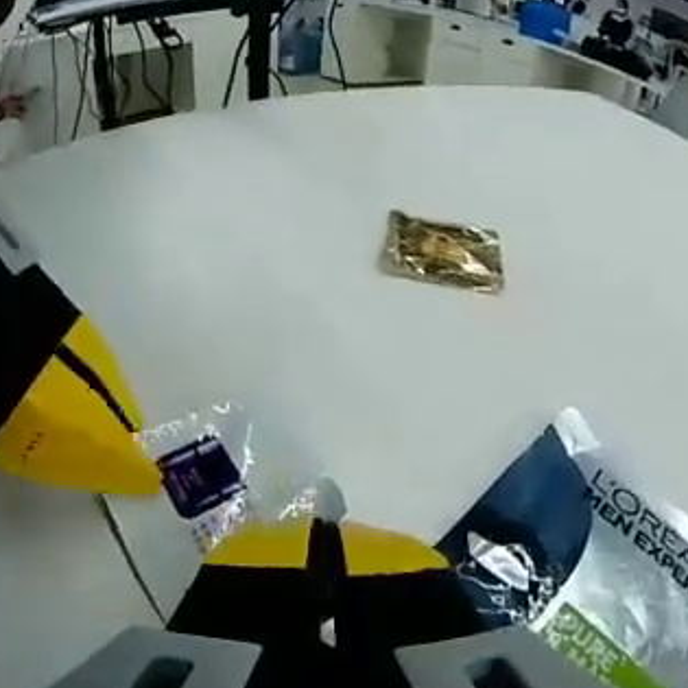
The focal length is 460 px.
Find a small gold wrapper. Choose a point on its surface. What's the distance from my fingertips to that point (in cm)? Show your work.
Where the fingertips would meet: at (367, 508), depth ≈ 12.8 cm
Small gold wrapper: at (453, 254), depth ≈ 24.0 cm
Ahead = object depth − fingertip depth = 24.0 − 12.8 = 11.2 cm
Right of the fingertips ≈ 5.5 cm
Down from the fingertips ≈ -9.1 cm
Straight-line distance = √(ahead² + right² + down²) = √(11.2² + 5.5² + (-9.1)²) = 15.4 cm
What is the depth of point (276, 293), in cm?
20.6
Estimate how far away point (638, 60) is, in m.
1.673
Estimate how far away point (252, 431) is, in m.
0.150
